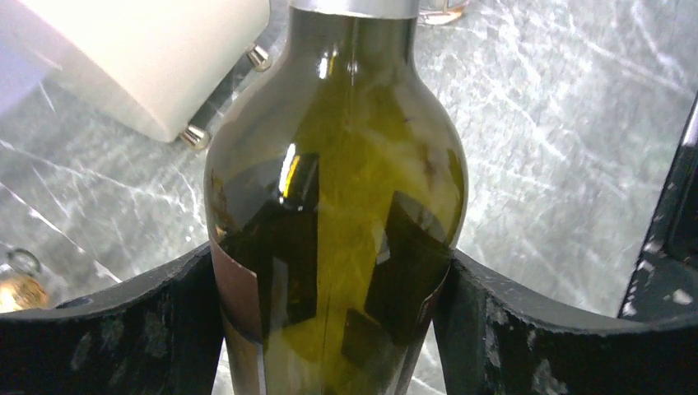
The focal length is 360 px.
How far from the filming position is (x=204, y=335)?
0.360ft

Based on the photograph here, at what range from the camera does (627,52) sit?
1.253ft

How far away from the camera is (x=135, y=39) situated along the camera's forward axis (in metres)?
0.249

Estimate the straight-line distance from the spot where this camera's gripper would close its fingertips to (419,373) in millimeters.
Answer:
189

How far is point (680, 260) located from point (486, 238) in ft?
0.496

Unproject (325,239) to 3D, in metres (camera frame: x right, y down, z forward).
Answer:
(-0.005, 0.009, 0.079)

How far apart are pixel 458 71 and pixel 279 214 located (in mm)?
379

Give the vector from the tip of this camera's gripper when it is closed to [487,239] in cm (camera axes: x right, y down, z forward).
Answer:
(13.1, 1.8, 16.8)

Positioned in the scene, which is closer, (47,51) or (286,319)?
(286,319)

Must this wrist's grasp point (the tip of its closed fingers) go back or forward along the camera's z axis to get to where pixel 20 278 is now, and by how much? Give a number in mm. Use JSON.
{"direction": "forward", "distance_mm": 59}

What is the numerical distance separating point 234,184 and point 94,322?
3.7 cm

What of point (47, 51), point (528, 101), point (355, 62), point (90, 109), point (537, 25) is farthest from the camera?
point (90, 109)

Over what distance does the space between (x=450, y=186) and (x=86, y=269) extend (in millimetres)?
399

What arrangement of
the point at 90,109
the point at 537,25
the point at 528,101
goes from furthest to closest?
the point at 90,109 → the point at 537,25 → the point at 528,101

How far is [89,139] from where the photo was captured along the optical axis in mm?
424

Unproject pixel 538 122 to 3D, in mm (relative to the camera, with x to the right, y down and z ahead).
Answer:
(194, -79, 359)

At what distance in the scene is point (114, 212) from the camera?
1.237 ft

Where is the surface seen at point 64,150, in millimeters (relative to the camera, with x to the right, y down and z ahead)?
(-340, -60, 422)

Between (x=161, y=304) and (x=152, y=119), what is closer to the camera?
(x=161, y=304)

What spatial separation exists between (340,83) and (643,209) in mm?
355

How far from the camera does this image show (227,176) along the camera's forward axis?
0.271 feet

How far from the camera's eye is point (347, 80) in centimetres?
7.5

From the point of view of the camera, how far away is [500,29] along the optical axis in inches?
16.39

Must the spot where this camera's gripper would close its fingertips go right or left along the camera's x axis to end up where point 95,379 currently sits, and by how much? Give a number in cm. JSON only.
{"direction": "left", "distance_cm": 3.9}

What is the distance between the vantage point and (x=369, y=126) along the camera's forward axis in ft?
0.249

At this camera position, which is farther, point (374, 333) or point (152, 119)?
point (152, 119)

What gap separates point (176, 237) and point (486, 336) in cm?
33.9
